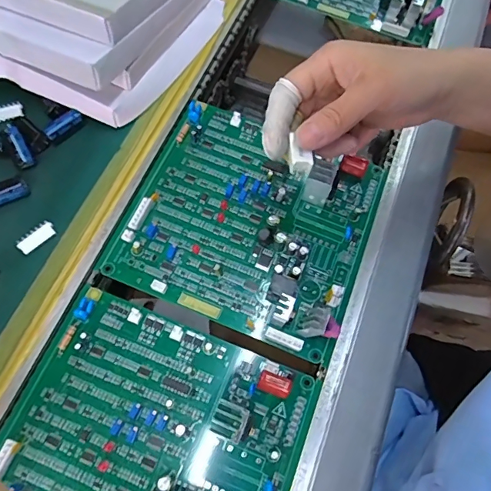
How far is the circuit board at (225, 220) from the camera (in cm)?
34.3
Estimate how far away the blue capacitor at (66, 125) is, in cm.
36.3
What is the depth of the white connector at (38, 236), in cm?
32.4
